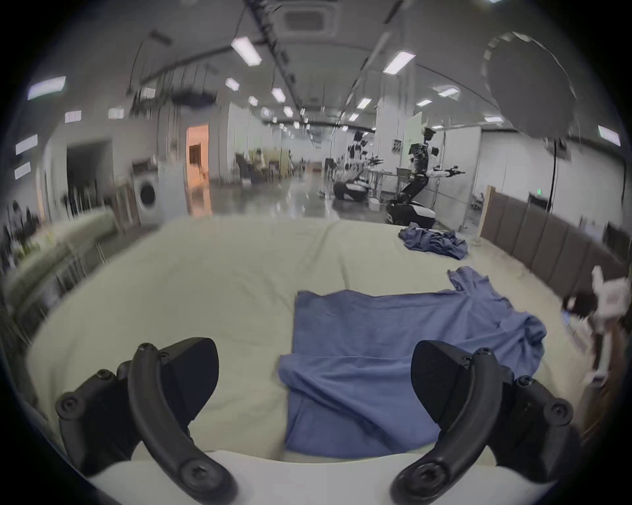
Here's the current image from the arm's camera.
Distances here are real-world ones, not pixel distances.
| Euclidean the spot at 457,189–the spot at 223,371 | 345 centimetres. |
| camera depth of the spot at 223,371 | 23 centimetres. |
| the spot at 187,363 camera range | 6 centimetres. |
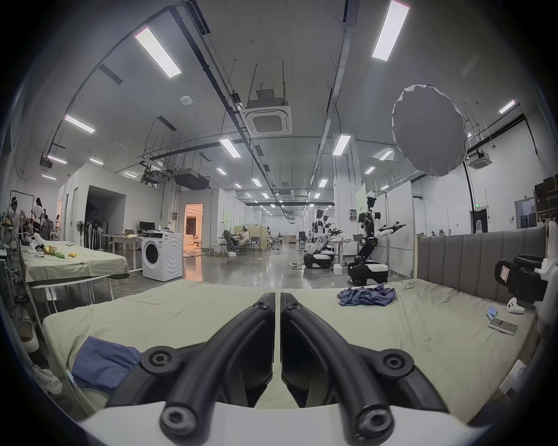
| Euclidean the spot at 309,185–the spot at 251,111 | 617 centimetres. |
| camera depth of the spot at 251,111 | 285 centimetres. |
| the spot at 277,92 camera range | 420 centimetres. |
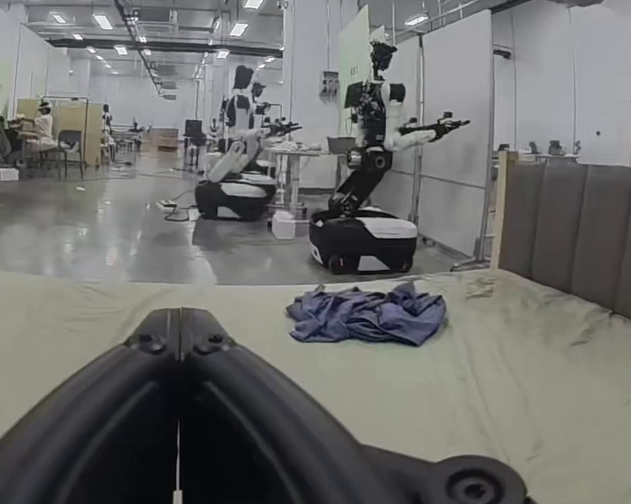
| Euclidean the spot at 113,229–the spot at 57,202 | 133 centimetres. |
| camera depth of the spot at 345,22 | 610 centimetres. |
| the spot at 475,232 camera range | 313 centimetres. |
